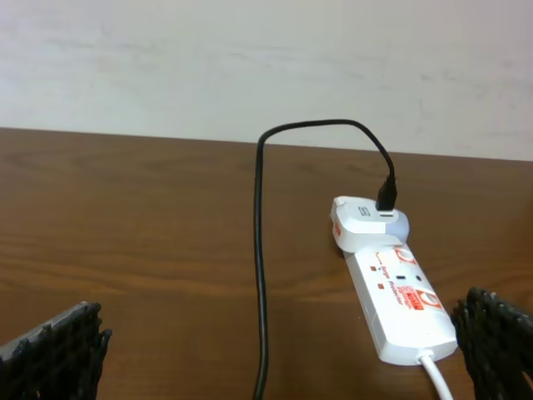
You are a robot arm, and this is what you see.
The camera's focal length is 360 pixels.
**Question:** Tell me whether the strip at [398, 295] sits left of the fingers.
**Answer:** nope

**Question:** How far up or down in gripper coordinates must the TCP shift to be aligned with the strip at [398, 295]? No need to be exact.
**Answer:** Move the gripper 13cm down.

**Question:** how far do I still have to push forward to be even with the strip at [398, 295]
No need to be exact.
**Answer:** 17cm along the approach axis.

